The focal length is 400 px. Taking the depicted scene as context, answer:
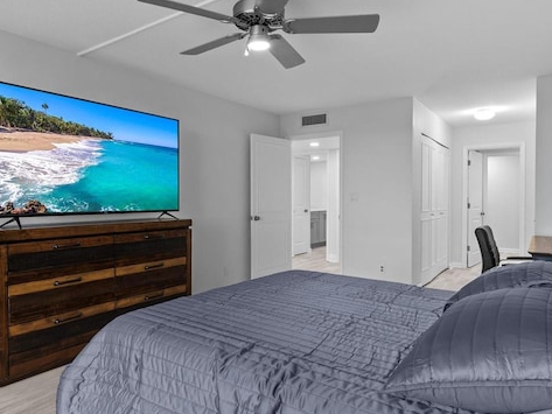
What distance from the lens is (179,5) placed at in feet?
6.16

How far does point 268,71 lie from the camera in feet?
13.0

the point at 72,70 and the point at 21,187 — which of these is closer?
the point at 21,187

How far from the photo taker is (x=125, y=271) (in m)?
3.30

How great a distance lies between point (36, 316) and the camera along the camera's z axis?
8.91ft

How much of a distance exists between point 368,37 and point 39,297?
3.11m

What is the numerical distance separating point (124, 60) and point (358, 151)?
316 cm

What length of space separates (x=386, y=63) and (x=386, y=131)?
5.02 ft

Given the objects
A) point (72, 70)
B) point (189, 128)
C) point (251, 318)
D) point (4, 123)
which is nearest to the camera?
point (251, 318)

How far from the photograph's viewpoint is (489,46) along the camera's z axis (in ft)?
10.8

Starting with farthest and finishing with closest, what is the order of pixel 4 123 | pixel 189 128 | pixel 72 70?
pixel 189 128
pixel 72 70
pixel 4 123

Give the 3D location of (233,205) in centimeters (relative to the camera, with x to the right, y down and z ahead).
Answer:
(-56, -2, 519)

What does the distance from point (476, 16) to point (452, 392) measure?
264 cm

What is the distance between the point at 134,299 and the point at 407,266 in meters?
3.29

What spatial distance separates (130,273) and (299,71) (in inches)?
98.8

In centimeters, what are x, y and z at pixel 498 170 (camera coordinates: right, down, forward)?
(482, -80, 869)

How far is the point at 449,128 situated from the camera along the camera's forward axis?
6.88m

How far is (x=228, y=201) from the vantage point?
5.10 m

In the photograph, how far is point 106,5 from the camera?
8.28ft

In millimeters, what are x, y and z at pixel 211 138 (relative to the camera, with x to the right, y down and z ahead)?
(-803, -863, 4871)

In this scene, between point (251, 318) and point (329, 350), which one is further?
point (251, 318)

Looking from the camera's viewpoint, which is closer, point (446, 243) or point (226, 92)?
point (226, 92)

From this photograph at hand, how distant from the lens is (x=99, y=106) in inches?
133
